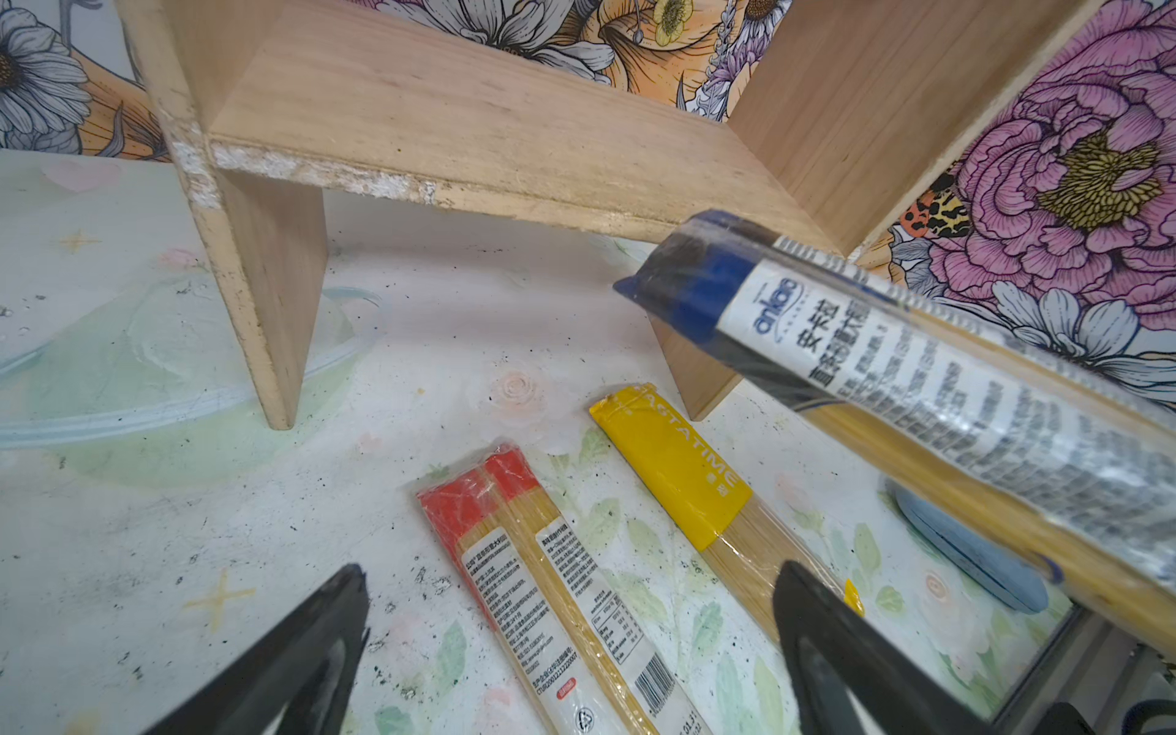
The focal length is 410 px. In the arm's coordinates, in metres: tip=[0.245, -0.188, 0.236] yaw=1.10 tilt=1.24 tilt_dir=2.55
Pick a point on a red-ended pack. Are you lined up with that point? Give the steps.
Red-ended pack: at (541, 561)
Going straight down, the gripper lands at: (449, 707)
Error right in the image ≈ 0.045 m
Error up in the image ≈ 0.072 m
Image right, in the arm's axes = (cos(yaw), sin(yaw)) = (cos(1.10), sin(1.10)) = (0.454, 0.891)
Image up, in the arm's axes = (-sin(yaw), cos(yaw)) = (-0.891, 0.454)
Move = error right · image right + error up · image up = 0.045 · (0.454, 0.891) + 0.072 · (-0.891, 0.454) = (-0.044, 0.073) m
Target = tip + move = (0.245, -0.188) + (-0.044, 0.073) = (0.201, -0.115) m
Distance to move = √((-0.044)² + 0.073²) = 0.085 m
Lined up (within 0.02 m)? 0.085 ≥ 0.02, so no
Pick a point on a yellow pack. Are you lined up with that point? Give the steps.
Yellow pack: at (674, 470)
Going straight down, the gripper lands at: (449, 707)
Error right in the image ≈ 0.167 m
Error up in the image ≈ 0.158 m
Image right, in the arm's axes = (cos(yaw), sin(yaw)) = (cos(1.10), sin(1.10)) = (0.454, 0.891)
Image up, in the arm's axes = (-sin(yaw), cos(yaw)) = (-0.891, 0.454)
Move = error right · image right + error up · image up = 0.167 · (0.454, 0.891) + 0.158 · (-0.891, 0.454) = (-0.065, 0.221) m
Target = tip + move = (0.245, -0.188) + (-0.065, 0.221) = (0.180, 0.033) m
Distance to move = √((-0.065)² + 0.221²) = 0.230 m
Lined up (within 0.02 m)? 0.230 ≥ 0.02, so no
